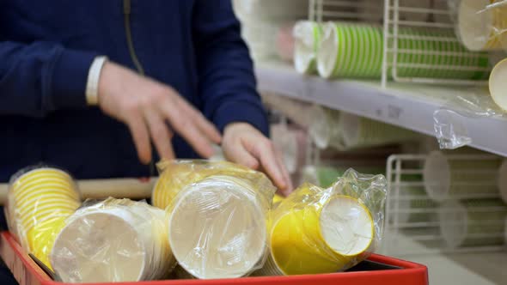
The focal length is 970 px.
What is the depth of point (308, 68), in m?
1.83
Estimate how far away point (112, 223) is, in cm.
88.6
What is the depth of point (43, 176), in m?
1.08
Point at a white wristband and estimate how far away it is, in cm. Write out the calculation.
Pixel: (94, 81)
Endpoints: (89, 105), (99, 57)
Size in pixels = √((99 − 89)² + (105 − 57)²) = 49 px
Physical size ≈ 6.2 cm
Distance from the camera = focal length × physical size ÷ size in pixels = 970 × 6.2 ÷ 49 = 122.7 cm
